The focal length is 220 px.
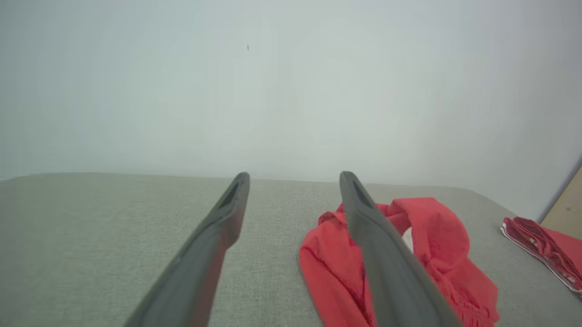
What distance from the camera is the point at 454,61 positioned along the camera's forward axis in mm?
594

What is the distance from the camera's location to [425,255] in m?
0.20

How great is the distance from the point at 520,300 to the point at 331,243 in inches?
10.42

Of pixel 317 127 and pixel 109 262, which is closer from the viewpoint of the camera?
pixel 109 262

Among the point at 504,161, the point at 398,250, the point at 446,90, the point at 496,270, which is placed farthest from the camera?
the point at 504,161

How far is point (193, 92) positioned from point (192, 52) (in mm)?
82

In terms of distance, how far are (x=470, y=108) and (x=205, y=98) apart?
0.78m

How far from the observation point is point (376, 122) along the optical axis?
623mm

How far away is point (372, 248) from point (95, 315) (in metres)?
0.23

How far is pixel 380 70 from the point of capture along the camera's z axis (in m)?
0.56

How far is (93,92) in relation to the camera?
0.45 m

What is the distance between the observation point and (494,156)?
0.78 meters

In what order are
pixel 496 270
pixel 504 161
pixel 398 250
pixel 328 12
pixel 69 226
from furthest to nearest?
pixel 504 161, pixel 328 12, pixel 496 270, pixel 69 226, pixel 398 250

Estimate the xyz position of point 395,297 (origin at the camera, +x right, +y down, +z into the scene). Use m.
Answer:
(0.028, 0.034, 0.059)

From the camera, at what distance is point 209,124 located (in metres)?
0.53

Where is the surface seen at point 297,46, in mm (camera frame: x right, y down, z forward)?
(15, -290, 500)

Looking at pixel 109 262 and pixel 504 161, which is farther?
pixel 504 161

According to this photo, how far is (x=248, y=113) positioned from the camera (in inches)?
21.17

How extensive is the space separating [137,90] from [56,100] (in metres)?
0.17

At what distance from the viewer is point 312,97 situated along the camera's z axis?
1.823ft

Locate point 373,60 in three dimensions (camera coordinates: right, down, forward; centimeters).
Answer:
(20.9, -28.5, 54.9)

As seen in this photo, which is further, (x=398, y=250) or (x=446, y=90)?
(x=446, y=90)

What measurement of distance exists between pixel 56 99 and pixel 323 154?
0.63 metres
